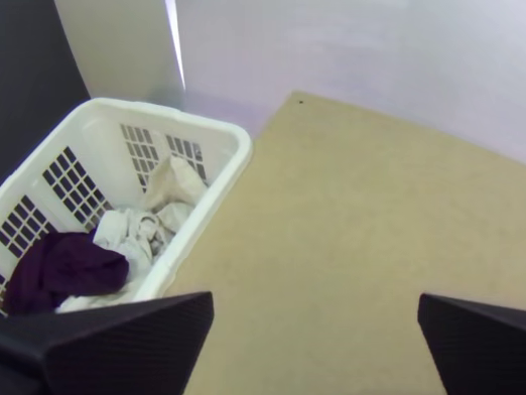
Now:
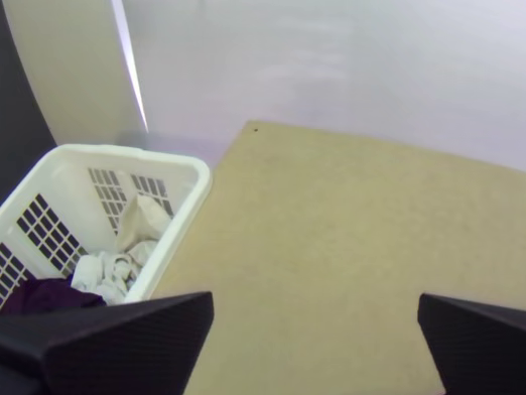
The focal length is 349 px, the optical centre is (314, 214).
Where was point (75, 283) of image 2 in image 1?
[97, 239]
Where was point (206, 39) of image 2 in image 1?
[254, 2]
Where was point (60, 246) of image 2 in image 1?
[85, 200]
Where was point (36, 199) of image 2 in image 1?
[64, 151]
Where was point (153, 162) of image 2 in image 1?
[191, 125]
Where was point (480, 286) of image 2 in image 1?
[508, 295]
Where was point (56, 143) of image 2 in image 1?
[89, 94]
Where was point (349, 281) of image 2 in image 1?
[382, 274]
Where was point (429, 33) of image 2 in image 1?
[488, 26]
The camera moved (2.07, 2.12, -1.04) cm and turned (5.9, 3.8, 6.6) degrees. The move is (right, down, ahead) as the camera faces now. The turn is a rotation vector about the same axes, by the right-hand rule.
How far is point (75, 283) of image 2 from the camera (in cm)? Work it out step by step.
Same point in image 1: (97, 239)
Lens distortion: too large to triangulate
Depth ≈ 56.9 cm
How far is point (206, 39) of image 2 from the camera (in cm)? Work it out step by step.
Same point in image 1: (254, 2)
Lens distortion: too large to triangulate
Depth ≈ 60.6 cm
